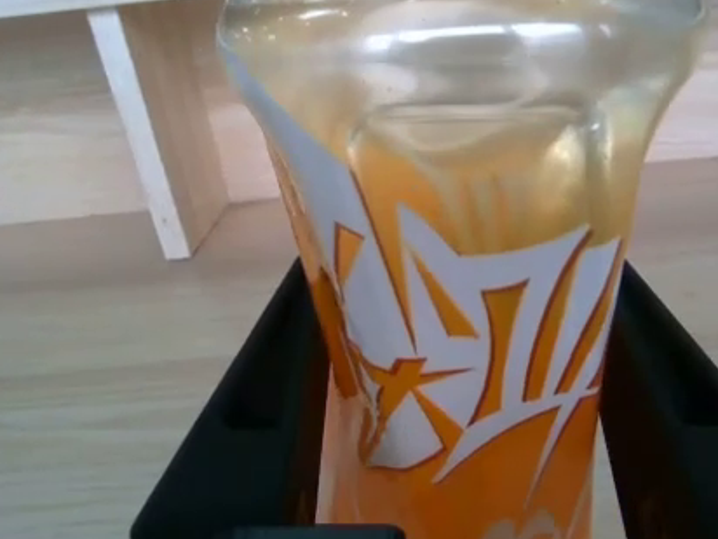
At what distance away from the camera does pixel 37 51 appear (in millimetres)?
448

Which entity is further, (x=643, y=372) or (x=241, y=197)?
(x=241, y=197)

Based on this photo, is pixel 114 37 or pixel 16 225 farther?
pixel 16 225

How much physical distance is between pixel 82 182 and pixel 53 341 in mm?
207

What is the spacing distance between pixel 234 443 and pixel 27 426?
0.765 feet

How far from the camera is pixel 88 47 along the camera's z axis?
17.31 inches

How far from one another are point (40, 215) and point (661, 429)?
21.33 inches

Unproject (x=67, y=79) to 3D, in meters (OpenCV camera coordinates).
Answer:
(-0.217, -0.143, 0.454)

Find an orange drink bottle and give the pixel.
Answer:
[453, 227]

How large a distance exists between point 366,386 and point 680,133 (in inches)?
16.41

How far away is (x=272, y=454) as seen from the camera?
0.252 ft

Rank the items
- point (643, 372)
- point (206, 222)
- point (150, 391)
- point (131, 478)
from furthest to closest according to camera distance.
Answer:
point (206, 222) > point (150, 391) > point (131, 478) > point (643, 372)

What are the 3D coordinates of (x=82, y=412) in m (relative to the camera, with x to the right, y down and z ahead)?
(-0.123, 0.064, 0.269)

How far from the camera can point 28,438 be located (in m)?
0.260

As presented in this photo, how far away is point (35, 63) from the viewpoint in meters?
0.452

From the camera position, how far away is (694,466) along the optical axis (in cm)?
6.8

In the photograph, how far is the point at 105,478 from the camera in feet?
0.755

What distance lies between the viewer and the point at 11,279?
0.413 metres
